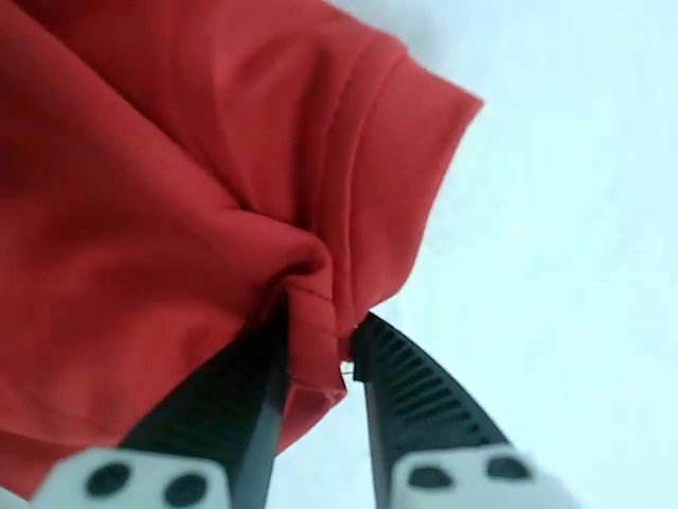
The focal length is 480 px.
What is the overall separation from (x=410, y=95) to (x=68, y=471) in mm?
94

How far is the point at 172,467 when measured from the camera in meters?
0.073

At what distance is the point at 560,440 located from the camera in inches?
6.02

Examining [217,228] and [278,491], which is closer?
[217,228]

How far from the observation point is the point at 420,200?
11.4cm

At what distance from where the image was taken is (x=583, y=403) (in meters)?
0.146

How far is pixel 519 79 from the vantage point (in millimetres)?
106

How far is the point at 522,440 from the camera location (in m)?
0.154

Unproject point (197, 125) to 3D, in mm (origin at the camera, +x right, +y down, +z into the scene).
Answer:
(-35, -30, 110)

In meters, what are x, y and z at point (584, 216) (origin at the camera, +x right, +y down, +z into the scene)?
(0.059, -0.010, 0.120)

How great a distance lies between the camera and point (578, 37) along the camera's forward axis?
0.102 metres

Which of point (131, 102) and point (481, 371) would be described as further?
point (481, 371)

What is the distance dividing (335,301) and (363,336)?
1.3 cm

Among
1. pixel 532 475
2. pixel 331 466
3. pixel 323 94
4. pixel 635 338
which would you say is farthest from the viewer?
pixel 331 466

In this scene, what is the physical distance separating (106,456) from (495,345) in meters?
0.103

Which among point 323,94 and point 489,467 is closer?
point 489,467

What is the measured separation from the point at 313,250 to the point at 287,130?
29mm

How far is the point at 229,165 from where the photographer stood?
0.374 ft

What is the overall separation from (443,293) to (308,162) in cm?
5.1

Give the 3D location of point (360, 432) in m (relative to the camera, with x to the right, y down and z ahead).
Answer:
(0.004, 0.058, 0.156)

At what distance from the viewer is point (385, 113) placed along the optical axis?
0.107 metres

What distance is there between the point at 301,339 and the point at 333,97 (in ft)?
0.194

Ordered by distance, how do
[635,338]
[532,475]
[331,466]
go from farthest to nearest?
[331,466] → [635,338] → [532,475]
